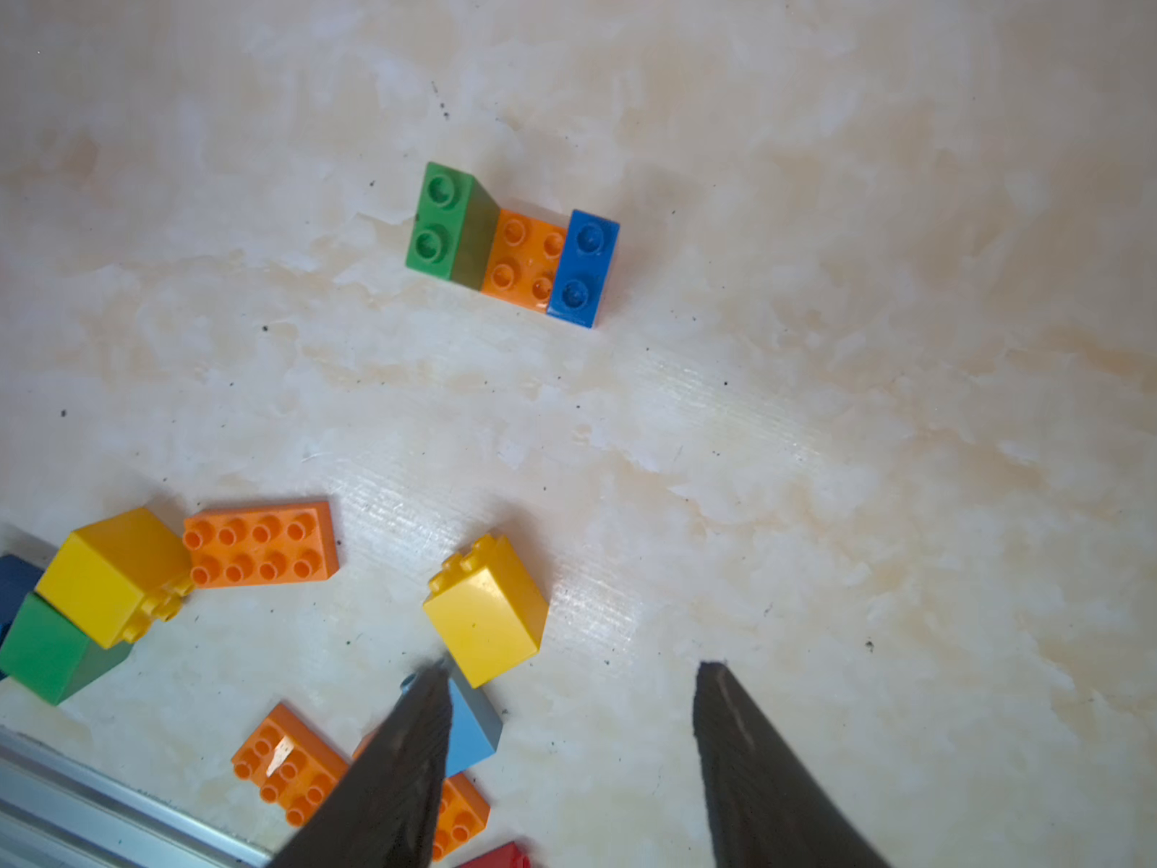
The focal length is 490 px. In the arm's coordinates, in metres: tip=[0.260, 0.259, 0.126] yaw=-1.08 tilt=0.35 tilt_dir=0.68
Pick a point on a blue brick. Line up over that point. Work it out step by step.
Blue brick: pixel (581, 275)
Where the gripper would land: (589, 507)
Error right in the image ≈ -0.002 m
Error up in the image ≈ 0.085 m
Image right, in the arm's axes = (cos(yaw), sin(yaw)) = (cos(-1.08), sin(-1.08)) = (0.471, -0.882)
Image up, in the arm's axes = (-sin(yaw), cos(yaw)) = (0.882, 0.471)
Move = error right × image right + error up × image up = -0.002 × (0.471, -0.882) + 0.085 × (0.882, 0.471) = (0.074, 0.042) m
Target = tip + move = (0.260, 0.259) + (0.074, 0.042) = (0.334, 0.301) m
Length of the move = √(0.074² + 0.042²) = 0.085 m
Lined up before moving (within 0.02 m)? 0.085 ≥ 0.02, so no
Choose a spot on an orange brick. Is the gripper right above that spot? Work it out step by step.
Orange brick: pixel (272, 544)
Where the gripper would land: (589, 507)
Error right in the image ≈ -0.140 m
Error up in the image ≈ -0.018 m
Image right, in the arm's axes = (cos(yaw), sin(yaw)) = (cos(-1.08), sin(-1.08)) = (0.471, -0.882)
Image up, in the arm's axes = (-sin(yaw), cos(yaw)) = (0.882, 0.471)
Move = error right × image right + error up × image up = -0.140 × (0.471, -0.882) + (-0.018) × (0.882, 0.471) = (-0.082, 0.115) m
Target = tip + move = (0.260, 0.259) + (-0.082, 0.115) = (0.178, 0.374) m
Length of the move = √((-0.082)² + 0.115²) = 0.141 m
Lined up (within 0.02 m)? 0.141 ≥ 0.02, so no
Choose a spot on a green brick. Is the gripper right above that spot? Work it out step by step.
Green brick: pixel (51, 658)
Where the gripper would land: (589, 507)
Error right in the image ≈ -0.228 m
Error up in the image ≈ -0.061 m
Image right, in the arm's axes = (cos(yaw), sin(yaw)) = (cos(-1.08), sin(-1.08)) = (0.471, -0.882)
Image up, in the arm's axes = (-sin(yaw), cos(yaw)) = (0.882, 0.471)
Move = error right × image right + error up × image up = -0.228 × (0.471, -0.882) + (-0.061) × (0.882, 0.471) = (-0.161, 0.172) m
Target = tip + move = (0.260, 0.259) + (-0.161, 0.172) = (0.099, 0.431) m
Length of the move = √((-0.161)² + 0.172²) = 0.236 m
Lined up (within 0.02 m)? 0.236 ≥ 0.02, so no
